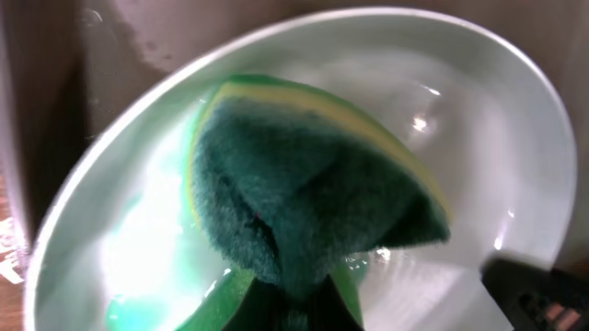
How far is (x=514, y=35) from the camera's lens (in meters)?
0.106

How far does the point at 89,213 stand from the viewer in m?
0.088

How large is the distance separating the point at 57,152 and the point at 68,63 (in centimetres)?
2.4

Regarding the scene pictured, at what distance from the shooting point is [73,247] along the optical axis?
8.9cm

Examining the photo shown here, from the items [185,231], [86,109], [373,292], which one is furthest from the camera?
[373,292]

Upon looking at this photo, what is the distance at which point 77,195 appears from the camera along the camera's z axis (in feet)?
0.274

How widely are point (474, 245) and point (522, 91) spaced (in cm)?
7.5

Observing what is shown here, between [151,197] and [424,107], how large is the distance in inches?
3.82

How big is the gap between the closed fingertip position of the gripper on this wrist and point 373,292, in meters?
0.057

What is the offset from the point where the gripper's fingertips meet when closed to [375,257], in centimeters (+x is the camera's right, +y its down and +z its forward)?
(3.6, 0.5, 3.2)

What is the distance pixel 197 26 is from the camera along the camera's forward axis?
0.258 feet

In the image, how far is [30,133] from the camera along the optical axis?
0.078 meters

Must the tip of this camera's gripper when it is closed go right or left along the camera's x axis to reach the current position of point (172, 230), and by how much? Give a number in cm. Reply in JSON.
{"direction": "left", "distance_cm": 4.0}

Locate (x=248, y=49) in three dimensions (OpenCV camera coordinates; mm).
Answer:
(-13, -33, 83)

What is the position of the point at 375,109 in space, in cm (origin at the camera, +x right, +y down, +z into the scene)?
(2.7, -1.9, 10.0)

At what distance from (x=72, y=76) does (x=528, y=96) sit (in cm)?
15.7

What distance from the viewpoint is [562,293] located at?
0.125 metres

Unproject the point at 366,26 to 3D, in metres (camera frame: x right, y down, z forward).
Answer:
(0.021, -0.040, 0.085)

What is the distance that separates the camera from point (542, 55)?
0.370 feet

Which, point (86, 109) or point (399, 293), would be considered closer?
point (86, 109)

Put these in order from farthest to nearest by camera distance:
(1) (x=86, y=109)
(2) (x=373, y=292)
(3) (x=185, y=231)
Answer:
(2) (x=373, y=292), (3) (x=185, y=231), (1) (x=86, y=109)

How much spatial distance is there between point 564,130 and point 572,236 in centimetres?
7.8

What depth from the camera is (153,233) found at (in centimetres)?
9.9

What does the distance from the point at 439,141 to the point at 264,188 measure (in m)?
0.073

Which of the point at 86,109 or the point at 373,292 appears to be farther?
the point at 373,292

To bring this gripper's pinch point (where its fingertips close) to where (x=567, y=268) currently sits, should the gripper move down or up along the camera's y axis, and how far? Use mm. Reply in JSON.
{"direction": "down", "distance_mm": 28}
